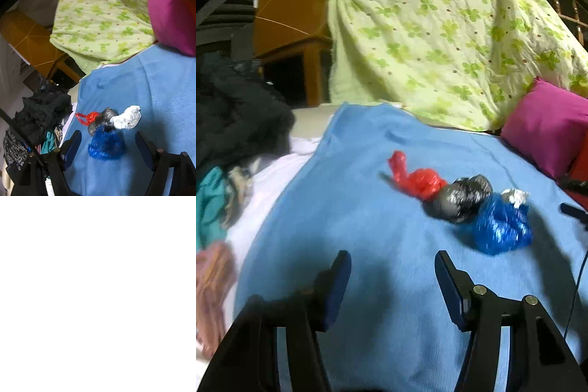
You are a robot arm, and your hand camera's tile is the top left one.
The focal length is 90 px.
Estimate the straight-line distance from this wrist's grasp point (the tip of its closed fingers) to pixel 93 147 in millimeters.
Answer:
100

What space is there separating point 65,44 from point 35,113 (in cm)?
77.4

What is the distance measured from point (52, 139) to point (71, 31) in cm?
103.9

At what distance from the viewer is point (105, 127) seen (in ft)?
0.73

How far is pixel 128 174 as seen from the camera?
0.14 metres

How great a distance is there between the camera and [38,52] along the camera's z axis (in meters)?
0.86

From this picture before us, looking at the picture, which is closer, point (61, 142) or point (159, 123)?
point (159, 123)

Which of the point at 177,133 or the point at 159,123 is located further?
the point at 159,123

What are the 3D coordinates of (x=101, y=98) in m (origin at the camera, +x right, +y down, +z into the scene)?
(0.017, 0.002, 0.475)

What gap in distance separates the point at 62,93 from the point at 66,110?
0.608 ft

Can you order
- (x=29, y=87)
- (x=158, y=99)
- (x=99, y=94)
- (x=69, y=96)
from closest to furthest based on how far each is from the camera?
(x=158, y=99)
(x=99, y=94)
(x=69, y=96)
(x=29, y=87)

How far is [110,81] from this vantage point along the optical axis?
0.53 metres

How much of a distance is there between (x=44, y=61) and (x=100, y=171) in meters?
1.19

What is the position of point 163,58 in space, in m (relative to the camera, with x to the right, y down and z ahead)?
(0.266, -0.174, 0.287)

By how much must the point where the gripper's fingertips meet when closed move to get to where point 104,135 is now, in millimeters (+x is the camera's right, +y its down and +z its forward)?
(-1, 37, 72)

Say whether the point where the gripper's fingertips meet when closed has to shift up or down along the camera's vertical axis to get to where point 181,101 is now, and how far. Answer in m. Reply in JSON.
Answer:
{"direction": "up", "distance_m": 0.045}

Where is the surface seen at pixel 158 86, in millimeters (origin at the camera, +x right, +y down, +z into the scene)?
(176, -39, 229)

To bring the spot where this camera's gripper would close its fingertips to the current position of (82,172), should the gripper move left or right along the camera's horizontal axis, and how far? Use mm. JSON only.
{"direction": "left", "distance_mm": 73}

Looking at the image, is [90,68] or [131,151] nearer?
[131,151]

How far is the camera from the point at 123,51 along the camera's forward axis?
0.66m

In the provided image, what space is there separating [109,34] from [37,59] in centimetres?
90.0

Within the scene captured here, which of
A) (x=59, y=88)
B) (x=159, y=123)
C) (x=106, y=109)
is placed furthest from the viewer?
(x=59, y=88)

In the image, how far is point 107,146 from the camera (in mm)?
178

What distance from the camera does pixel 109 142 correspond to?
0.18 meters

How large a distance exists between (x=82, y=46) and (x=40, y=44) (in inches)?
21.80

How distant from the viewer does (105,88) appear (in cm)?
52.8

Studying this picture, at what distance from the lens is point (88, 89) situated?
0.65m
